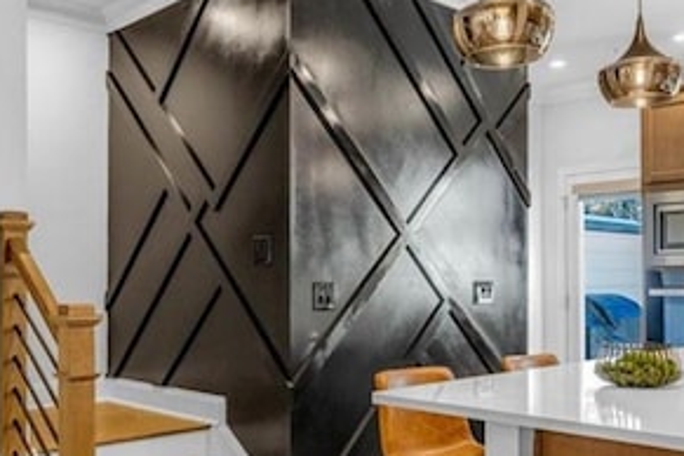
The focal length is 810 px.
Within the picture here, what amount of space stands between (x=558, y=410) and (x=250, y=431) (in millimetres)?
2022

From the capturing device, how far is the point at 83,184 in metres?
5.00

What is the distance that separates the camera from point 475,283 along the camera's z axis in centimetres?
443

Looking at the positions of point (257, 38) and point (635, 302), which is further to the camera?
point (635, 302)

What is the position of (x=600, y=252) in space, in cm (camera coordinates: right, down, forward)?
(219, 21, 661)

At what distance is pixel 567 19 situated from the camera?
16.2ft

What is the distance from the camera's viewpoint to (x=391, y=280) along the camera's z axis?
4025 mm

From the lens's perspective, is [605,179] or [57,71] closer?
[57,71]

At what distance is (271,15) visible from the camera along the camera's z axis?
12.6ft

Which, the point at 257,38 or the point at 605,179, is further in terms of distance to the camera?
the point at 605,179

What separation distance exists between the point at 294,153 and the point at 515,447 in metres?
1.85

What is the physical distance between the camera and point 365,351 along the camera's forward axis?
391 centimetres

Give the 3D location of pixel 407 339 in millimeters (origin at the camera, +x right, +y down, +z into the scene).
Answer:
(343, 566, 4085)

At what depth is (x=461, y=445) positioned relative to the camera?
3.03 meters

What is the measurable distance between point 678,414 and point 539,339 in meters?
4.77

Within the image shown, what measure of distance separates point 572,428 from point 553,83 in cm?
497

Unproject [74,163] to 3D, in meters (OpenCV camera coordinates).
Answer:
(-1.51, -0.37, 4.97)

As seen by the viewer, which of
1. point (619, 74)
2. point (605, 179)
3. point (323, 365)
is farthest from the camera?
point (605, 179)

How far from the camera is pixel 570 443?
7.10 feet

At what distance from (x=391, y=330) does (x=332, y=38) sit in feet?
4.68

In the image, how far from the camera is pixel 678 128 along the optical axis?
5.18 metres

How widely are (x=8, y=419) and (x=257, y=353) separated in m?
1.02

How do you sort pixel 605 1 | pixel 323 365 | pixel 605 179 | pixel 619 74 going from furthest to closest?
pixel 605 179, pixel 605 1, pixel 323 365, pixel 619 74
